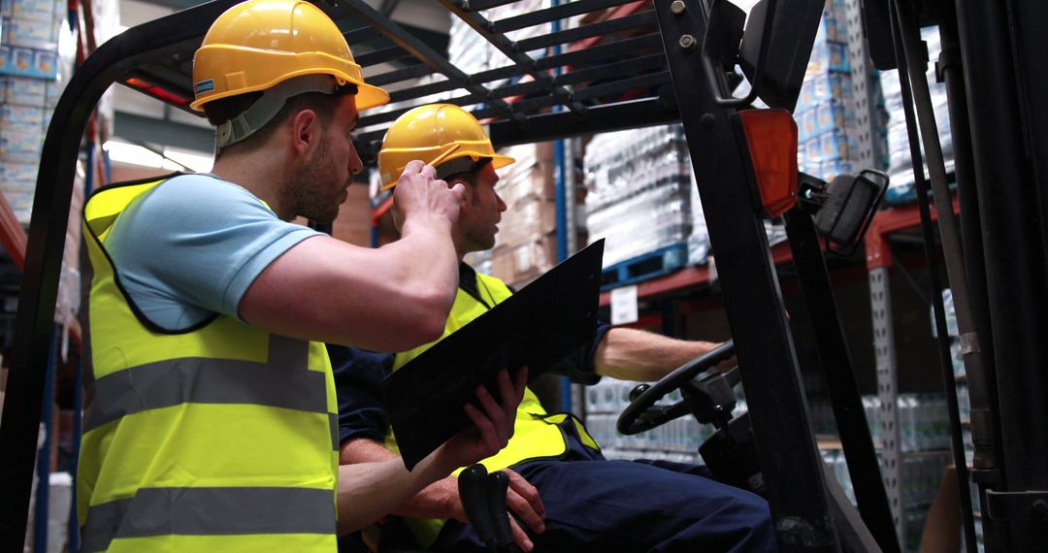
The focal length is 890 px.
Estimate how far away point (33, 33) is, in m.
3.918
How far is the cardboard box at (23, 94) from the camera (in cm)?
385.7
